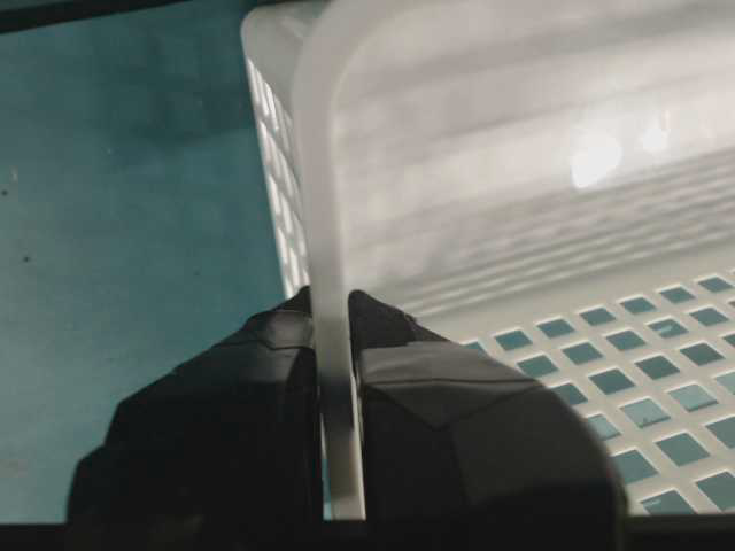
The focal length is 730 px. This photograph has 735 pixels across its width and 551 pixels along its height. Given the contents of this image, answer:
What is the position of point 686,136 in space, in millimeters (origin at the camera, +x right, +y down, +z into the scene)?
(117, -48, 257)

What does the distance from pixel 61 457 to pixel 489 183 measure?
16.5cm

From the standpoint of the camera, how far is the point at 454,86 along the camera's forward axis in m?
0.220

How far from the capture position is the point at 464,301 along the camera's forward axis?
0.836ft

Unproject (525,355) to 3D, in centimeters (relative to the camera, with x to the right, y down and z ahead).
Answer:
(5.5, 2.7, 23.4)

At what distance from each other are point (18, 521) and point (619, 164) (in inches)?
9.25

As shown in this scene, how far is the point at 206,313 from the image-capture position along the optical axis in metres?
0.232

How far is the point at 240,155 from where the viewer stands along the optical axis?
21.6 centimetres

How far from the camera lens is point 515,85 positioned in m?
0.226

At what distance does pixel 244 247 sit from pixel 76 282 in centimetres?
5.0

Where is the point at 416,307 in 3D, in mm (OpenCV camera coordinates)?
(21, 13, 252)

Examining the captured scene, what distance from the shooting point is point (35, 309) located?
8.43 inches

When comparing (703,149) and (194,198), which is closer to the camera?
(194,198)

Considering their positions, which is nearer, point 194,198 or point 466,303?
point 194,198

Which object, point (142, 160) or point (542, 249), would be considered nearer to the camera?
point (142, 160)

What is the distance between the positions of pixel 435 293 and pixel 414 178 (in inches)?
1.72

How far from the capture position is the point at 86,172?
20.4cm

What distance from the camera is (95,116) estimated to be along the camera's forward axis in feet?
0.654

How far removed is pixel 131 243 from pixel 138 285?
13 millimetres

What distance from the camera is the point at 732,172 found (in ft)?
0.886

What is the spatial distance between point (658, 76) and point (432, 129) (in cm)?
8.2
